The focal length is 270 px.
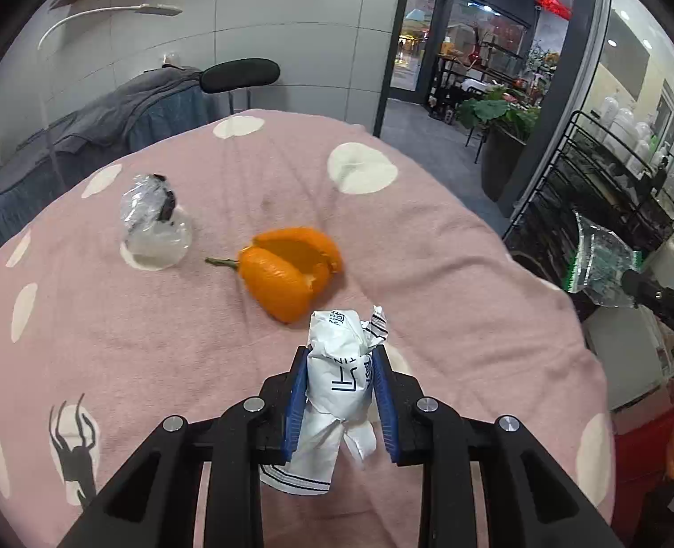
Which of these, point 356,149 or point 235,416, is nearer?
point 235,416

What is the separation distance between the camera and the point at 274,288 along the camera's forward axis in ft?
0.56

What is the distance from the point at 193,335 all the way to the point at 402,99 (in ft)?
14.88

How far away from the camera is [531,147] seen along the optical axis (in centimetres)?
113.6

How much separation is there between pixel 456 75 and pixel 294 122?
4.05m

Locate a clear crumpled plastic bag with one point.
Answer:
(152, 224)

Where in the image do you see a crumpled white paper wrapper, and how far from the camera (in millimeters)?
(339, 378), 94 millimeters

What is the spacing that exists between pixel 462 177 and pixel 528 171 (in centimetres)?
88.3

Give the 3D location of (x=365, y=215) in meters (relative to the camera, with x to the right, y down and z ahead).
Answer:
(0.023, -0.047, 0.216)

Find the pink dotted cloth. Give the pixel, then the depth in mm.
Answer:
(119, 342), 137 mm

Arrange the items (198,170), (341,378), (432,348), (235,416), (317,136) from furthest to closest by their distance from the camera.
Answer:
(317,136) → (198,170) → (432,348) → (341,378) → (235,416)

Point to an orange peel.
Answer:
(288,276)

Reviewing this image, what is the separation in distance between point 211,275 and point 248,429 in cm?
15.2

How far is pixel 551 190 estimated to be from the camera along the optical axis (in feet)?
2.69

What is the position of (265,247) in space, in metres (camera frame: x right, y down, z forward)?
(-0.050, -0.019, 0.185)

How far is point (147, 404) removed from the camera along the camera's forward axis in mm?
118

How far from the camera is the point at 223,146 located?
0.847 feet

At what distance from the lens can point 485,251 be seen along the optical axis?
19.4cm

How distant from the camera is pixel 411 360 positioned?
158 millimetres

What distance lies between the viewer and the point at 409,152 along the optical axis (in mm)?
2259

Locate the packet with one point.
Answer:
(602, 262)

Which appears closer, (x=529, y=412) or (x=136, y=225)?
(x=529, y=412)
